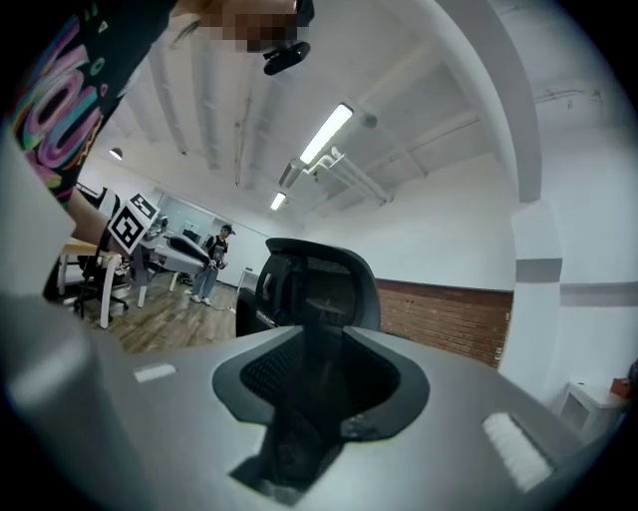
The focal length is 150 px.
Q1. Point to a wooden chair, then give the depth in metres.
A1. Wooden chair not visible

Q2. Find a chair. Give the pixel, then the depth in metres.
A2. column 320, row 283, 0.27 m

